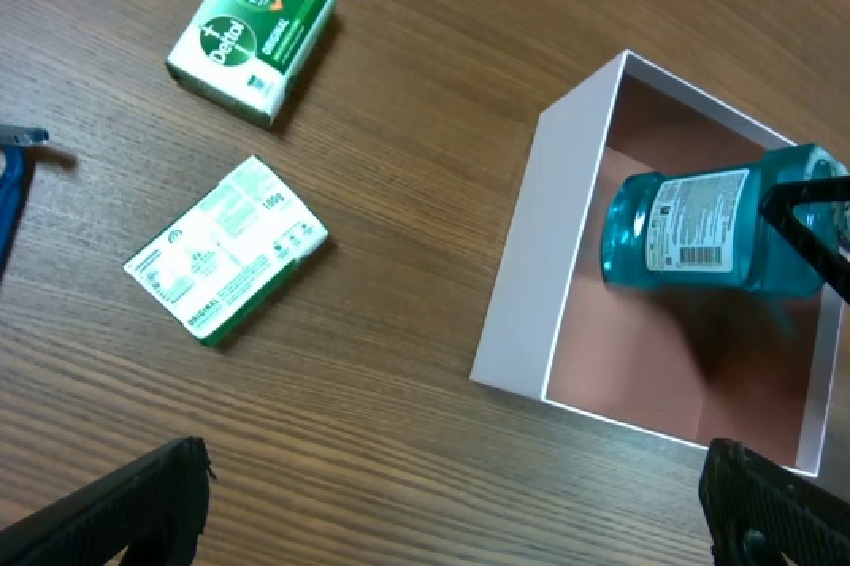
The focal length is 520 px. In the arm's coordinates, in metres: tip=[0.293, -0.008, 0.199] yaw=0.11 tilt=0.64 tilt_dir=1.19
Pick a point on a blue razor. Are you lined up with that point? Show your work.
Blue razor: pixel (15, 138)
Where the gripper would land if lowered straight down: (332, 374)
Offset right in the image ≈ -0.151 m
Offset up in the image ≈ 0.113 m
Image right, in the arm's axes = (cos(yaw), sin(yaw)) = (cos(0.11), sin(0.11)) = (0.994, 0.110)
Image up, in the arm's axes = (-sin(yaw), cos(yaw)) = (-0.110, 0.994)
Move = offset right × image right + offset up × image up = -0.151 × (0.994, 0.110) + 0.113 × (-0.110, 0.994) = (-0.163, 0.096) m
Goal = tip + move = (0.293, -0.008) + (-0.163, 0.096) = (0.130, 0.088) m
Distance to move = √((-0.163)² + 0.096²) = 0.189 m
Lined up (within 0.02 m)? 0.189 ≥ 0.02, so no
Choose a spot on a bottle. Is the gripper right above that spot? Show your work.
Bottle: pixel (687, 235)
Where the gripper would land if lowered straight down: (332, 374)
Offset right in the image ≈ 0.181 m
Offset up in the image ≈ 0.079 m
Image right, in the arm's axes = (cos(yaw), sin(yaw)) = (cos(0.11), sin(0.11)) = (0.994, 0.110)
Image up, in the arm's axes = (-sin(yaw), cos(yaw)) = (-0.110, 0.994)
Move = offset right × image right + offset up × image up = 0.181 × (0.994, 0.110) + 0.079 × (-0.110, 0.994) = (0.171, 0.098) m
Goal = tip + move = (0.293, -0.008) + (0.171, 0.098) = (0.464, 0.090) m
Distance to move = √(0.171² + 0.098²) = 0.197 m
Lined up (within 0.02 m)? 0.197 ≥ 0.02, so no
